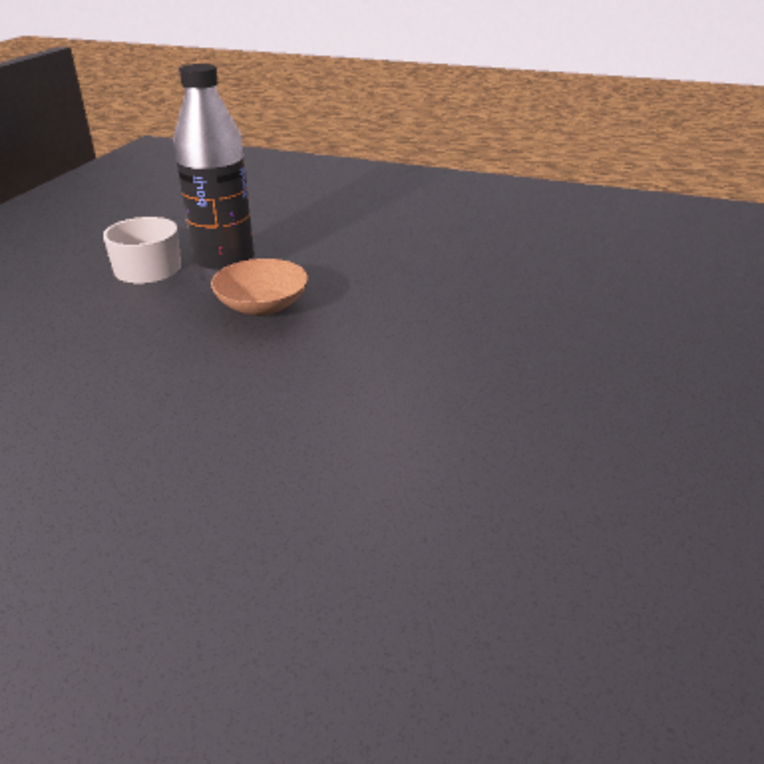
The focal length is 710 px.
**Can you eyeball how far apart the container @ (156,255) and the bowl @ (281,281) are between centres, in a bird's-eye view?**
roughly 0.143 m

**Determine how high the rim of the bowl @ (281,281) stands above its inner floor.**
roughly 0.022 m

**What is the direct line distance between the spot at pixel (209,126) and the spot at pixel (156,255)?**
roughly 0.133 m

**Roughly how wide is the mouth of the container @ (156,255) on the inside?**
roughly 0.061 m

